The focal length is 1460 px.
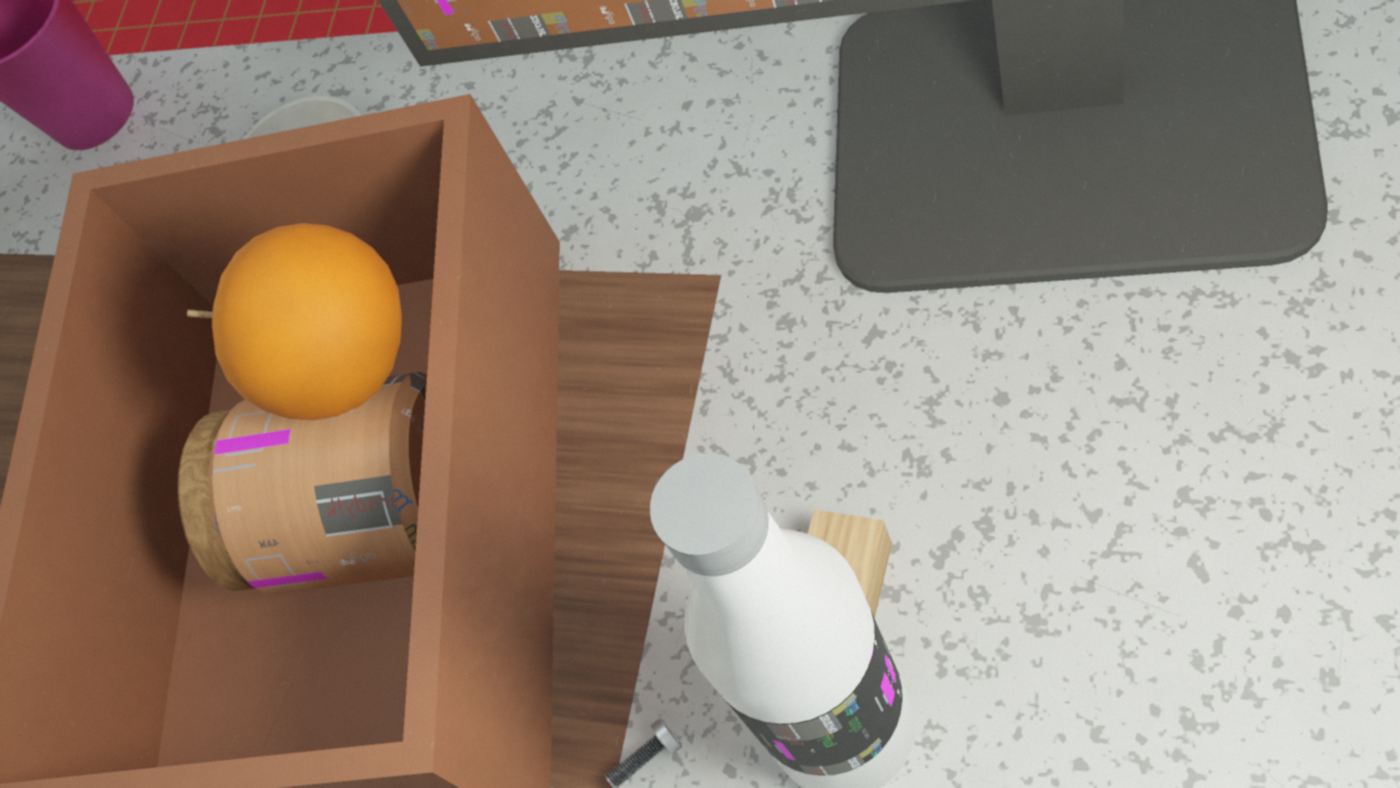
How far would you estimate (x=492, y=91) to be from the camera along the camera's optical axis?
2.655 feet

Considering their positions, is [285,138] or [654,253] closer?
[285,138]

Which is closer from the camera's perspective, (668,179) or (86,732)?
(86,732)

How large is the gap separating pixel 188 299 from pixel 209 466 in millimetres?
152

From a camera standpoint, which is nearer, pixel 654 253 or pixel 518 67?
pixel 654 253

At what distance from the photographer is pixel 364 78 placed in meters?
0.839

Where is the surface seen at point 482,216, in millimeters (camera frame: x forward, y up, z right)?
(638, 78, -95)

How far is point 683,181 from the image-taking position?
2.450ft

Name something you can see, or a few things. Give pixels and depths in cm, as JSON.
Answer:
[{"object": "jar", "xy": [306, 493], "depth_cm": 61.0}, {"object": "bolt", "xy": [645, 753], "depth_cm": 60.2}]

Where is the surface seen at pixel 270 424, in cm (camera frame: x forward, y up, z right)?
(62.6, -1.3, -18.4)

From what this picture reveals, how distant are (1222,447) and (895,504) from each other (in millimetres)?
138

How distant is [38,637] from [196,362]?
189 mm

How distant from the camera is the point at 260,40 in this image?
1900 millimetres

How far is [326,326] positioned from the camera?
1.860 ft

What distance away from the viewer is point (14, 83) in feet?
2.639

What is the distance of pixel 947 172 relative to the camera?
69.7 centimetres

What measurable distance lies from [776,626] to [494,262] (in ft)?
0.873

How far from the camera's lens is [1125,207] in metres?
0.664
